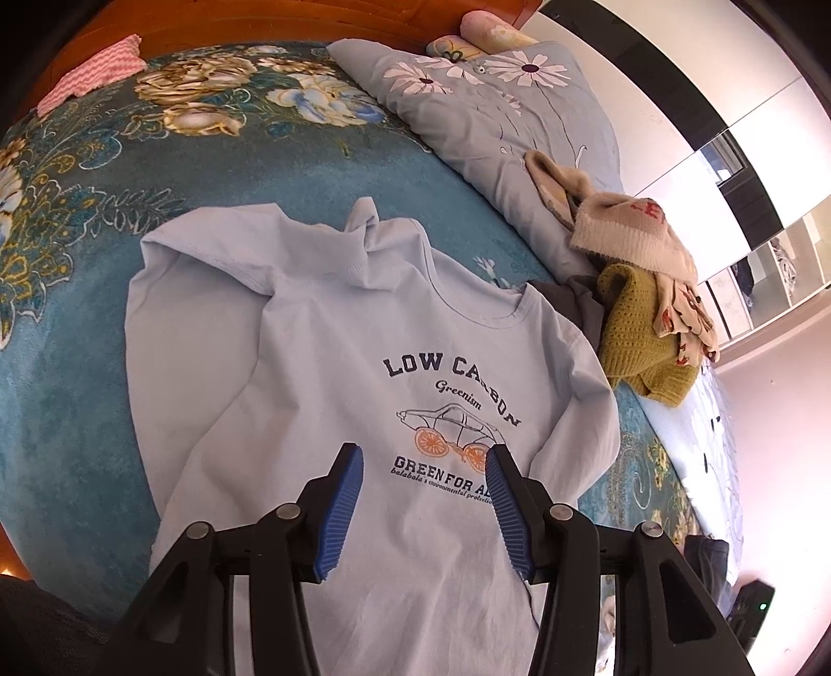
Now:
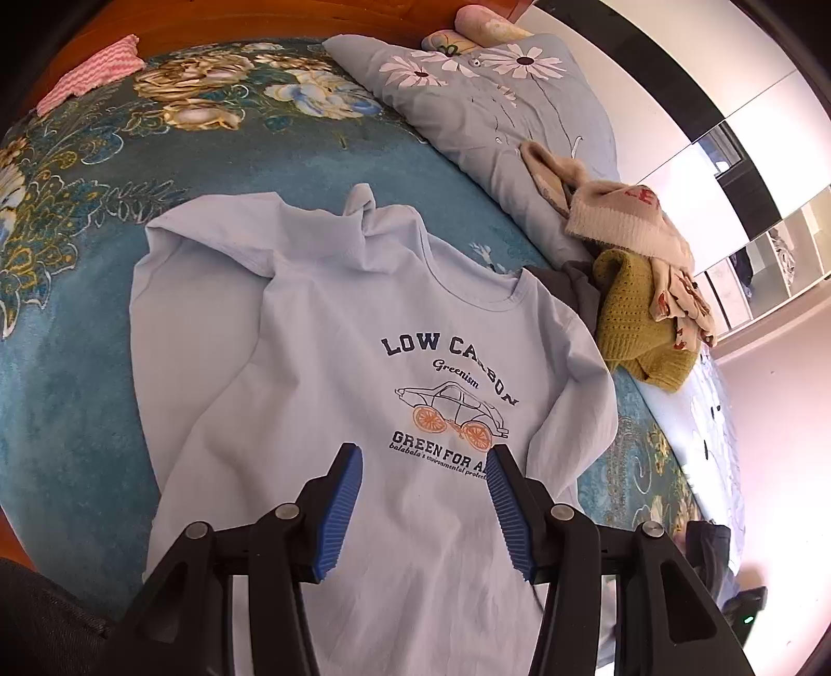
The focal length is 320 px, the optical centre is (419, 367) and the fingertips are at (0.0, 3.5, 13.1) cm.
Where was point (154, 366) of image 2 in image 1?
[151, 387]
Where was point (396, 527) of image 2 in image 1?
[397, 550]
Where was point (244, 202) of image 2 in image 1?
[243, 215]
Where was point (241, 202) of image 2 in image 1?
[241, 214]
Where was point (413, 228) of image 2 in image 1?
[416, 242]
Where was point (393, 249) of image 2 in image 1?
[396, 265]
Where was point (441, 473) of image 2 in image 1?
[443, 497]
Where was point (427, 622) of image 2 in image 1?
[426, 641]
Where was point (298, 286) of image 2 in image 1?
[298, 305]
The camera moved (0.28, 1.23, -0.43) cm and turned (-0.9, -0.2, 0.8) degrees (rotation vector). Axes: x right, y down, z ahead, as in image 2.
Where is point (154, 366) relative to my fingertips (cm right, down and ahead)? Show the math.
Same point in image 1: (151, 387)
Lens distortion: too large to triangulate
Depth ~ 14.5 cm
Right of the camera ~ -16.2 cm
Down from the camera ~ 0.0 cm
Offset = (right, down, depth) - fingertips = (-16.2, 0.0, 14.5) - (0.0, 3.5, 13.1) = (-16.2, -3.5, 1.4) cm
Is that point where the fingertips would close? no
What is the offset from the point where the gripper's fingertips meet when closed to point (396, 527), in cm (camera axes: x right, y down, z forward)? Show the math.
Same point in image 1: (397, 550)
Lens distortion: too large to triangulate
Depth ~ 18.4 cm
Right of the camera ~ -1.5 cm
Down from the camera ~ 10.1 cm
Offset = (right, down, depth) - fingertips = (-1.5, 10.1, 18.4) - (0.0, 3.5, 13.1) = (-1.5, 6.6, 5.3) cm
Is that point where the fingertips would close? no
